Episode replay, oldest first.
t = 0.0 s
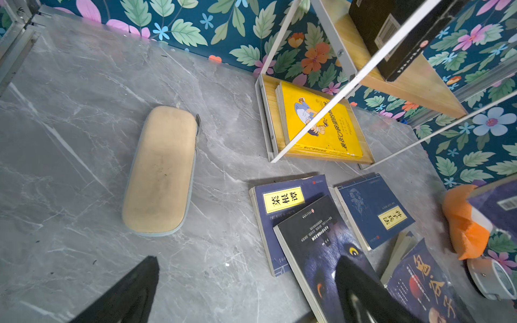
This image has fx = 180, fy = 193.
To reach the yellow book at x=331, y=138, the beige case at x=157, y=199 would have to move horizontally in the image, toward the right.
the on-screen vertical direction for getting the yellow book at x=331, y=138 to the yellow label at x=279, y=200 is down
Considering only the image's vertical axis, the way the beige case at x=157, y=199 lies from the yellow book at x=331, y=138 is down.
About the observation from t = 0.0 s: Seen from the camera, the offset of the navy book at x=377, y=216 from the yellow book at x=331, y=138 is 10.8 centimeters to the right, 16.2 centimeters down and 0.5 centimeters forward.
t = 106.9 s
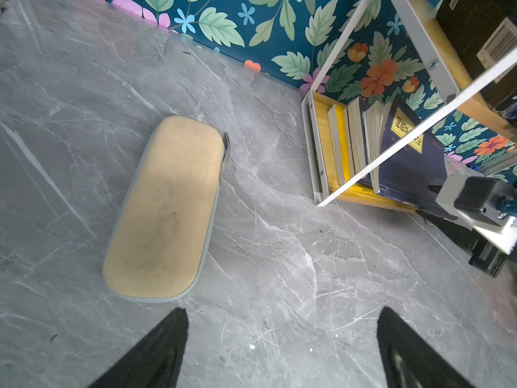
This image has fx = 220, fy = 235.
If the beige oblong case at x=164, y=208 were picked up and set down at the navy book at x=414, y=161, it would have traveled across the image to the right.
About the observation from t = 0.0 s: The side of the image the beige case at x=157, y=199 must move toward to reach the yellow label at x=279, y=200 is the right.
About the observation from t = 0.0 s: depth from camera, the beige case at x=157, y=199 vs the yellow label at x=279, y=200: closer
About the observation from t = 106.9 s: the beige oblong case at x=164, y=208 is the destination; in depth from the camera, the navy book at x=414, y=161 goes closer
